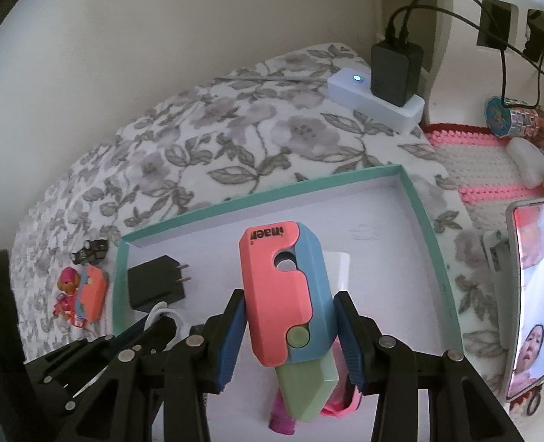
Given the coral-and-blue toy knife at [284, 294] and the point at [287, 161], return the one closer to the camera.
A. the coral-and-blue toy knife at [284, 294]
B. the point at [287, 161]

A

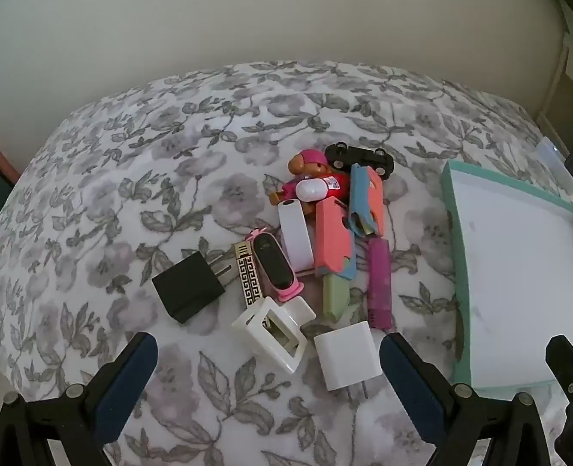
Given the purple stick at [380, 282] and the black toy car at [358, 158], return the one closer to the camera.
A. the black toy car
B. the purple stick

B

